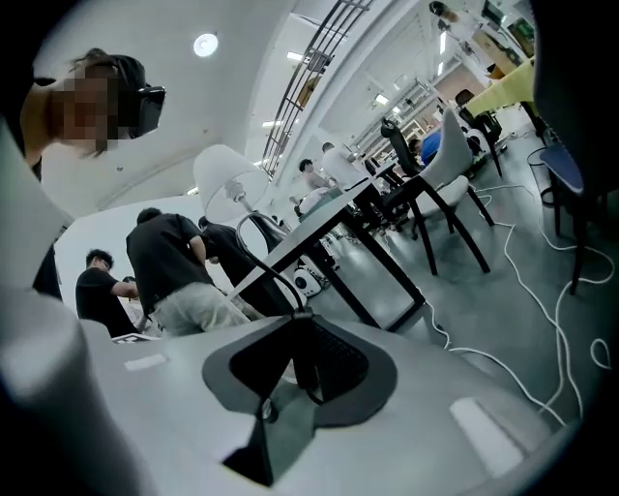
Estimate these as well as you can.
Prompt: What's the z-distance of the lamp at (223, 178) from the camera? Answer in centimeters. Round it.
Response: The depth is 30 cm.

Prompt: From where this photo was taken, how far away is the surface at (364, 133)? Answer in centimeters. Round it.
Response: The depth is 255 cm.

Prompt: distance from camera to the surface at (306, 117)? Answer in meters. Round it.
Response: Depth: 2.63 m.

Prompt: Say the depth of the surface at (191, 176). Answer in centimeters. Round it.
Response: 422 cm, roughly.

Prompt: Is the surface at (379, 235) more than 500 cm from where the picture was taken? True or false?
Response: false

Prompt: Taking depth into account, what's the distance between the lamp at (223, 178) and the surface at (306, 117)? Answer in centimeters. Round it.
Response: approx 355 cm

